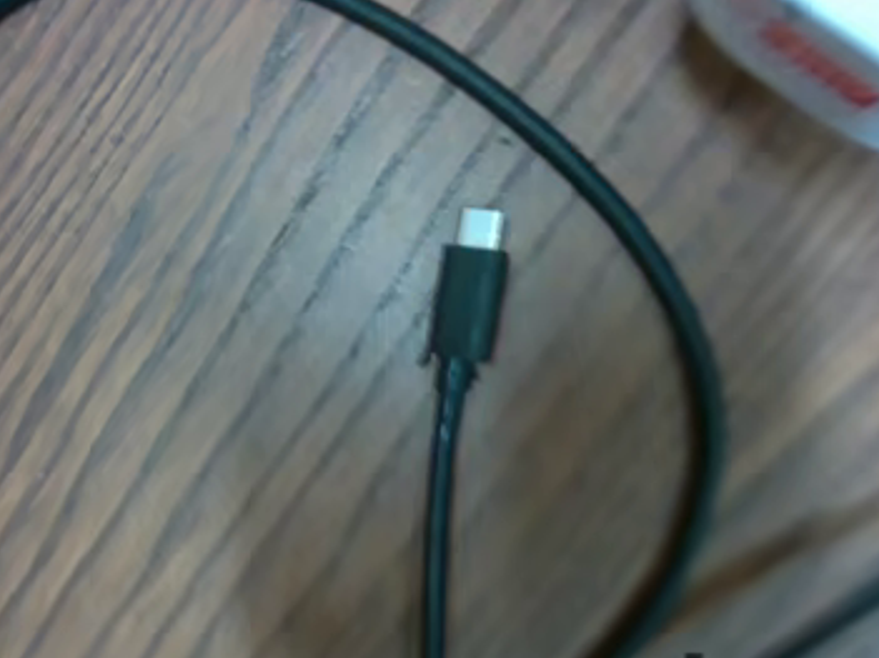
* **breadth of the connector seen at [469, 296]:** 1 centimeter
* **the connector seen at [469, 296] longest dimension:** 3 centimeters
* **distance from camera to the connector seen at [469, 296]:** 15 centimeters
